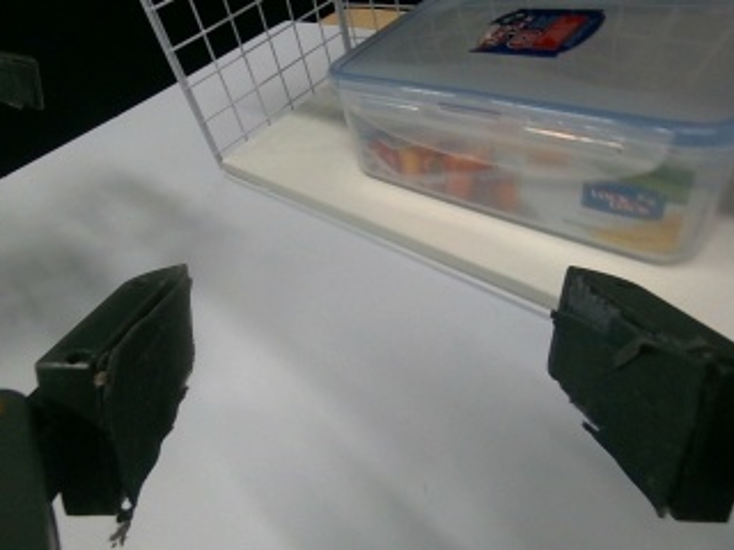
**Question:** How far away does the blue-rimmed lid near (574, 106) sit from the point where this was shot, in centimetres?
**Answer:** Its depth is about 19.0 cm.

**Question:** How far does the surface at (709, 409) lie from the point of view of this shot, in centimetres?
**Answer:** The depth is 6.8 cm.

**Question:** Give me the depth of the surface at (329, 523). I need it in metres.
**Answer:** 0.182 m, roughly.

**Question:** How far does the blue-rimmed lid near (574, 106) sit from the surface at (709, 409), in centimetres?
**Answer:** approx 14.9 cm

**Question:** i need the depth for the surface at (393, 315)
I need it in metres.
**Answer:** Its depth is about 0.247 m.

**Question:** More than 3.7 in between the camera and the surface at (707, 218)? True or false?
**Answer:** true

